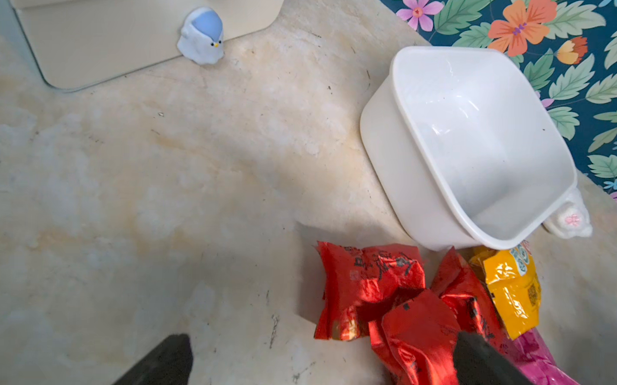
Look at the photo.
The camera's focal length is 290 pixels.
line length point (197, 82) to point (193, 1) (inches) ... 2
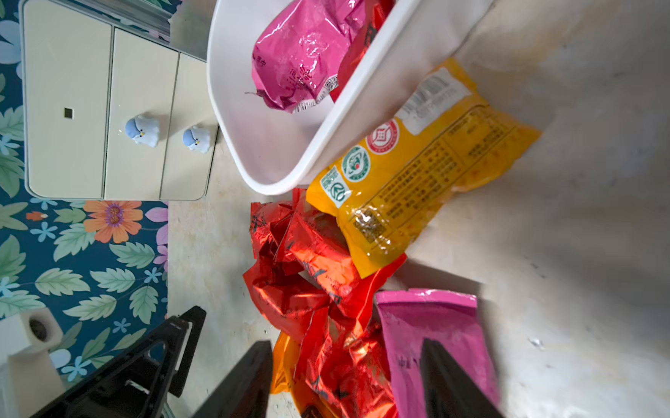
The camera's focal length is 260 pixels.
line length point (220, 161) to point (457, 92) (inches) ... 12
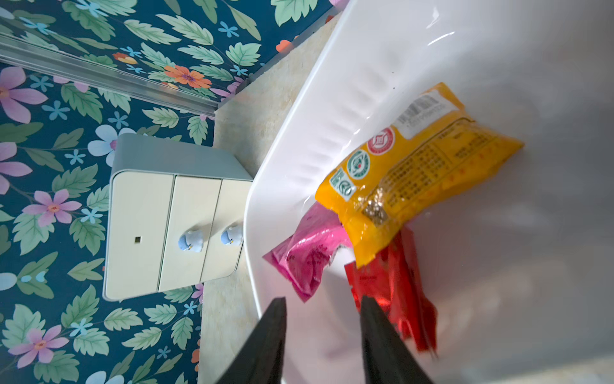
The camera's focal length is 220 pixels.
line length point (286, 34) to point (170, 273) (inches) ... 14
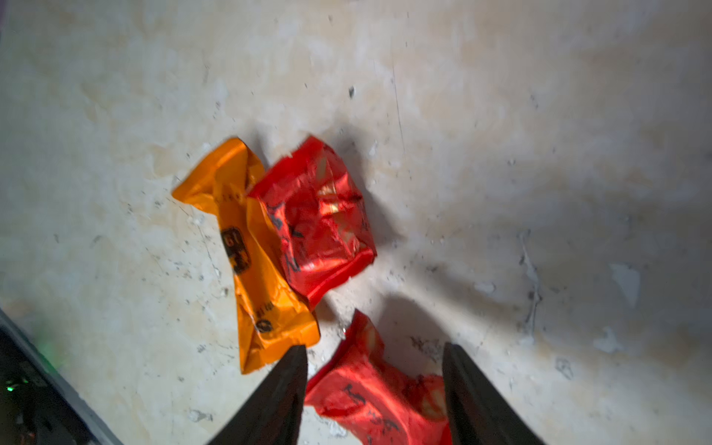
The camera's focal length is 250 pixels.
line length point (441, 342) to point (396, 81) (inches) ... 6
